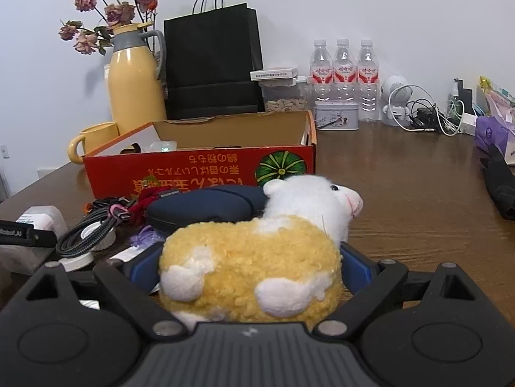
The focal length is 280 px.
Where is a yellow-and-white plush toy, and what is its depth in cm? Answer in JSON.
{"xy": [274, 267], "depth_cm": 9.4}
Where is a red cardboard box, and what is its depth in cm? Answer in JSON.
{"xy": [283, 134], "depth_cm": 52.4}
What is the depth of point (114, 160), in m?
0.346
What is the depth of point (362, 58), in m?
0.653
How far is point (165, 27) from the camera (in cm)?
67.1
